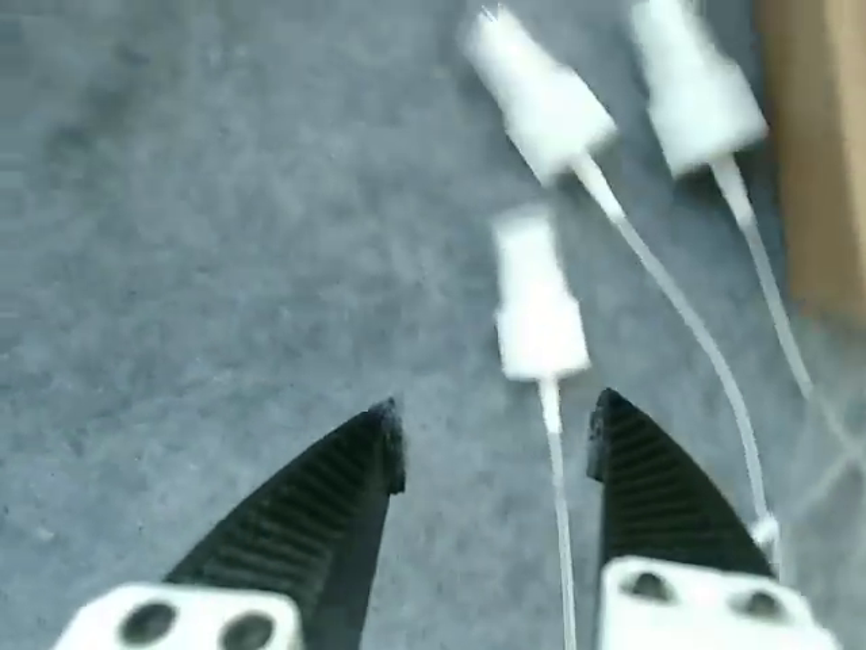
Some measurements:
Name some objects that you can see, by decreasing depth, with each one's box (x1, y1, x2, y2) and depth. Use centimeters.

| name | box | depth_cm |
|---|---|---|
| white cable connector | [494, 206, 590, 650] | 15.4 |
| white cable connector | [465, 7, 616, 186] | 14.3 |
| white cable connector | [632, 0, 866, 471] | 13.8 |
| brown cardboard box | [756, 0, 866, 322] | 11.6 |

